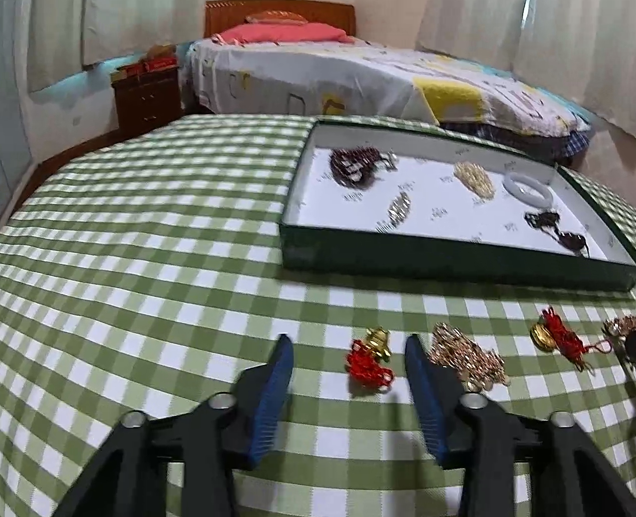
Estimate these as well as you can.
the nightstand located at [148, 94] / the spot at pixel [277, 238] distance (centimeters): 200
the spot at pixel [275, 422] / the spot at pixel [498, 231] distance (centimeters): 24
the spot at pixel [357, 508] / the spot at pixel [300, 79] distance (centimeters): 88
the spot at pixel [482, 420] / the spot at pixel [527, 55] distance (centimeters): 199
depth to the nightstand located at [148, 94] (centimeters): 154
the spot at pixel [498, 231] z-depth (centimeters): 24
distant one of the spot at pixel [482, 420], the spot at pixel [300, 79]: spot at pixel [300, 79]
